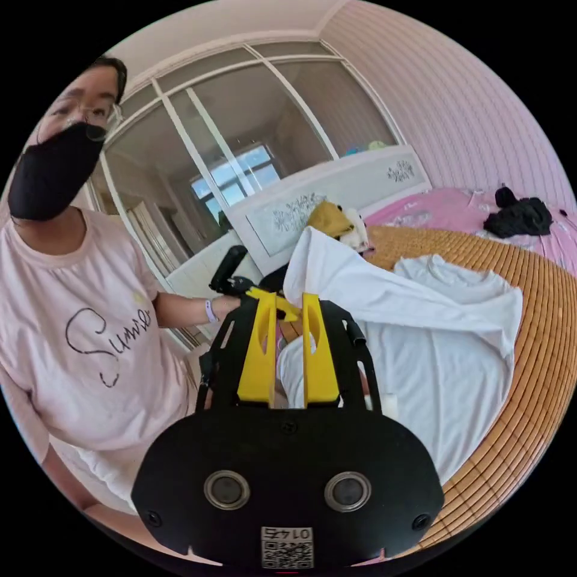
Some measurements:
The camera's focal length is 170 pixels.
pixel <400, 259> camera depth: 21in.
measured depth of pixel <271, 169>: 41in.
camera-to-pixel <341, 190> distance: 41in.
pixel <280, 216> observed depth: 41in.
